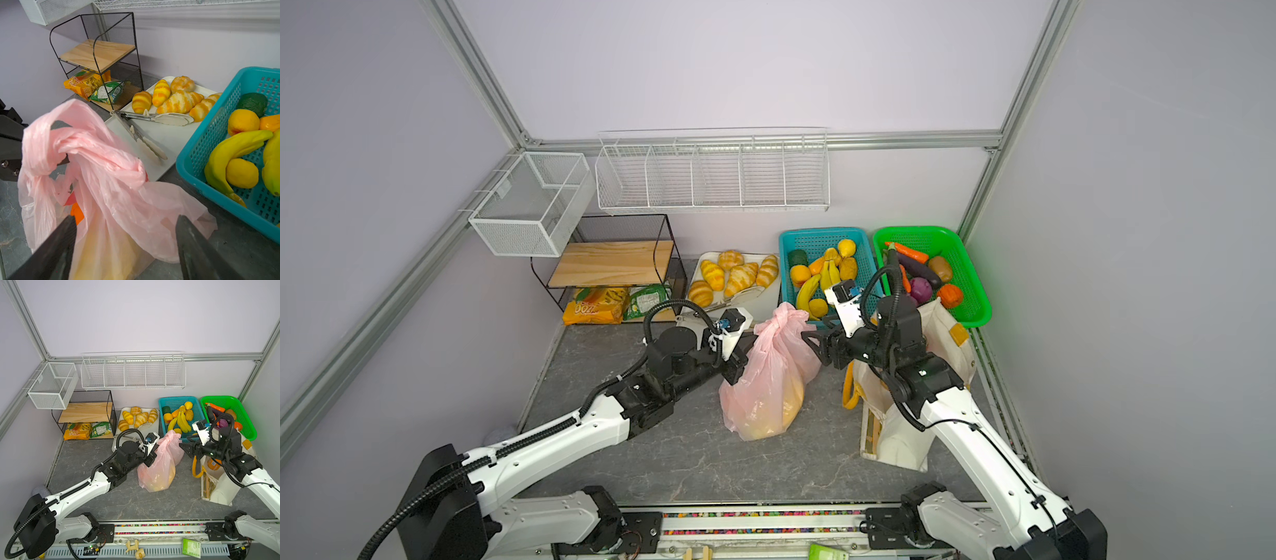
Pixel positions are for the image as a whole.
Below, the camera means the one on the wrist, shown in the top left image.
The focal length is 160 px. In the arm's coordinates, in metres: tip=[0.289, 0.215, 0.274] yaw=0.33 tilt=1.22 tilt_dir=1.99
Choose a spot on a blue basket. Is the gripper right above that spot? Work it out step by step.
Blue basket: at (189, 155)
Where the gripper would land: (158, 267)
Gap right in the picture ~ 0.088 m
Gap up in the picture ~ 0.147 m
Picture right, in the arm's axes = (cos(yaw), sin(yaw)) = (cos(0.33), sin(0.33)) = (0.946, 0.324)
Picture up, in the arm's axes = (-sin(yaw), cos(yaw)) = (-0.324, 0.946)
Move = gap right * picture right + gap up * picture up = 0.088 * (0.946, 0.324) + 0.147 * (-0.324, 0.946) = (0.036, 0.168) m
Target = tip + move = (0.289, 0.215) + (0.036, 0.168) = (0.325, 0.383) m
Length of the move = sqrt(0.036**2 + 0.168**2) = 0.172 m
Lined up (within 0.02 m)? 0.172 >= 0.02, so no
